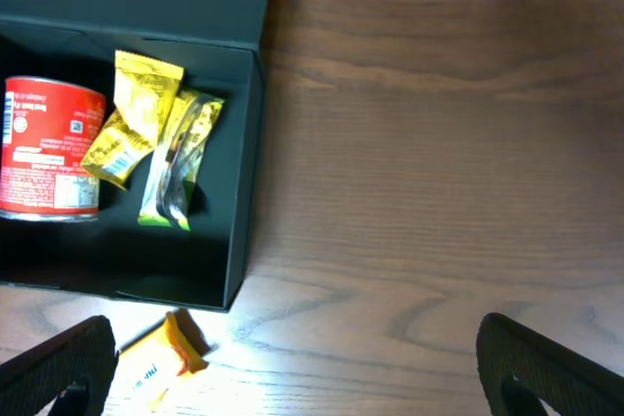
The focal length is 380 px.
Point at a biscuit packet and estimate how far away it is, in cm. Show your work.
Position in the image: (148, 79)
Edge pixels: (112, 182), (151, 58)
Size in pixels = √((151 - 112)² + (182 - 58)²) = 130 px
Actual size ≈ 10.2 cm
Depth = focal length × actual size / size in pixels = 380 × 10.2 / 130 = 29.8 cm
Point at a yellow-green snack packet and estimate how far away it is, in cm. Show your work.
Position in the image: (197, 108)
Edge pixels: (161, 225), (198, 91)
Size in pixels = √((198 - 161)² + (225 - 91)²) = 139 px
Actual size ≈ 11.5 cm
Depth = focal length × actual size / size in pixels = 380 × 11.5 / 139 = 31.4 cm
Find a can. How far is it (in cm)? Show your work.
Position in the image: (53, 109)
Edge pixels: (43, 220), (54, 79)
Size in pixels = √((54 - 43)² + (220 - 79)²) = 141 px
Actual size ≈ 10.0 cm
Depth = focal length × actual size / size in pixels = 380 × 10.0 / 141 = 27.0 cm
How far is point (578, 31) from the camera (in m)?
0.321
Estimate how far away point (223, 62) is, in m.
0.277
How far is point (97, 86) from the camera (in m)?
0.325
